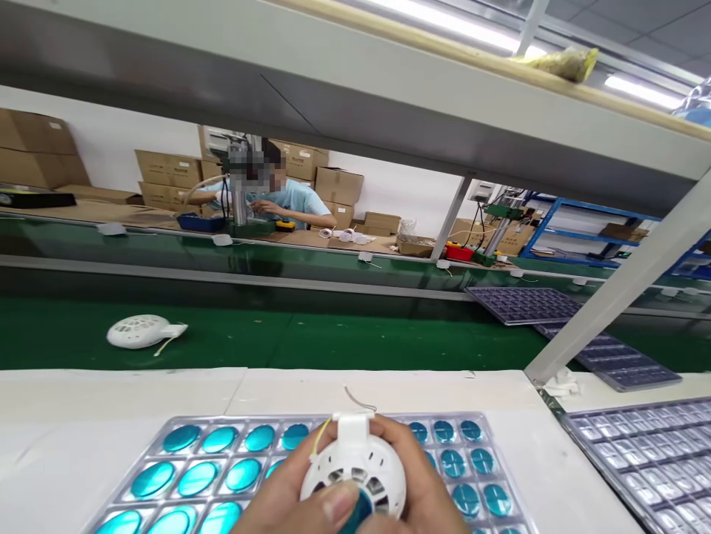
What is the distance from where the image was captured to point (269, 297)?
1.237m

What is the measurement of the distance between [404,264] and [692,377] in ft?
2.996

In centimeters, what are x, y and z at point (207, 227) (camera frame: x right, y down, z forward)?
(-55.7, -20.4, 103.3)

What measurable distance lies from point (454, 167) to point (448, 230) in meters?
0.300

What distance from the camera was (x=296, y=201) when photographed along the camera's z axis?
1.343 m

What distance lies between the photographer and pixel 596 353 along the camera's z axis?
445mm

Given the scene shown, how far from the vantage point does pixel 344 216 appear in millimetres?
2493

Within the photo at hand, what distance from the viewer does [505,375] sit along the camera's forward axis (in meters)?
0.383

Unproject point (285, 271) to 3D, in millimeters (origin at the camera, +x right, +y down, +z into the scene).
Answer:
(-420, 39, 1589)

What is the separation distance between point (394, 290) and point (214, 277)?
503 mm

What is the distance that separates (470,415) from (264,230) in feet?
3.434

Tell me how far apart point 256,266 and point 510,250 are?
2.964 meters

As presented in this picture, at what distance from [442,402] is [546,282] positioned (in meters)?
0.998

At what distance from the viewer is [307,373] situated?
0.354 metres

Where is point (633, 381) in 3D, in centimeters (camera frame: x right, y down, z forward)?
(56.2, 31.0, 37.3)

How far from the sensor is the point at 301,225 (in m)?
1.435

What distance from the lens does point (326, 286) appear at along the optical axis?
78.2cm

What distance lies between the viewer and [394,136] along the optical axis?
0.634 m
